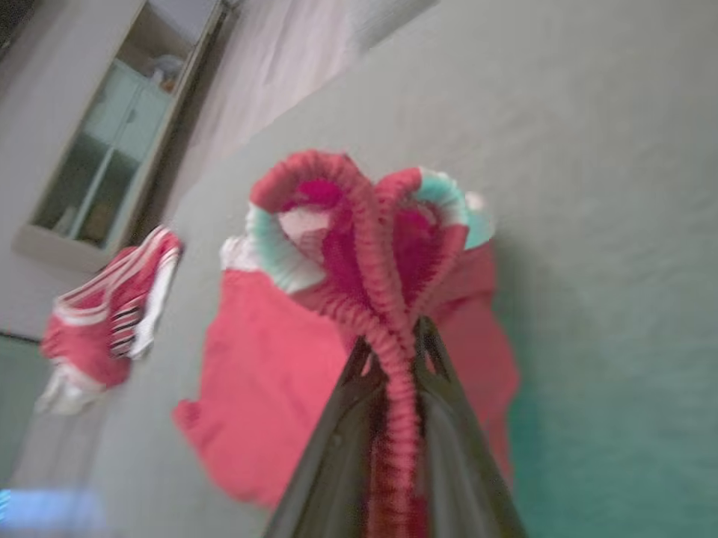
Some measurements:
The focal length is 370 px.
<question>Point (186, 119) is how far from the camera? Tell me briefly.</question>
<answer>Depth: 2.657 metres.</answer>
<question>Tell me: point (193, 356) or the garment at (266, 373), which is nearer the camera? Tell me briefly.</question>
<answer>the garment at (266, 373)</answer>
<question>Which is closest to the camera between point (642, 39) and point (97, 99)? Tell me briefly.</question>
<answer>Point (642, 39), it seems.</answer>
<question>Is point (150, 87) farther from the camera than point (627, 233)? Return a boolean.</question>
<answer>true</answer>
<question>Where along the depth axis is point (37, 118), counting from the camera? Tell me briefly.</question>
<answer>2.093 metres, roughly.</answer>
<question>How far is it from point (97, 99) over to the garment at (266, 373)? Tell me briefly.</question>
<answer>Around 2.337 metres, point to point.</answer>
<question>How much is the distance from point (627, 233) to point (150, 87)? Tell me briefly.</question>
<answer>Around 2.597 metres, point to point.</answer>
